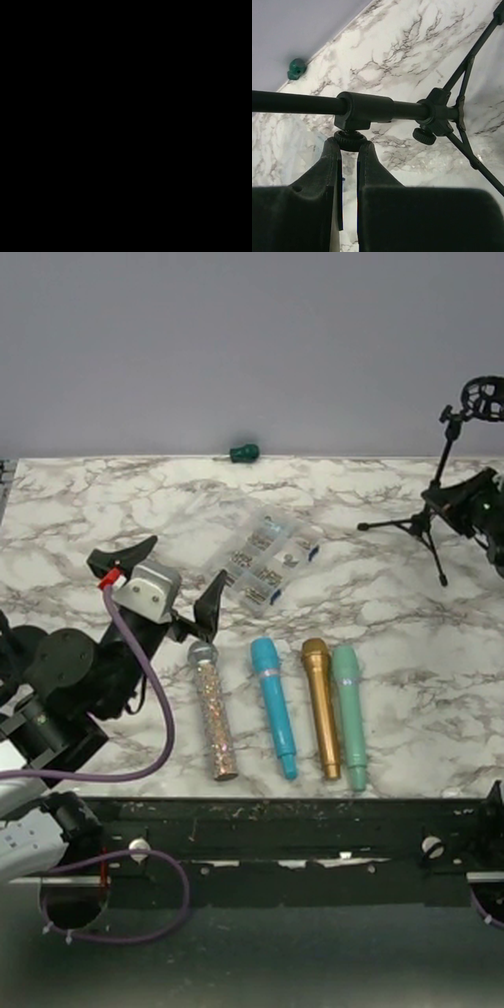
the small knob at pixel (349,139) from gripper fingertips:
1.6 cm
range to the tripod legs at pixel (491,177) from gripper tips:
13.7 cm
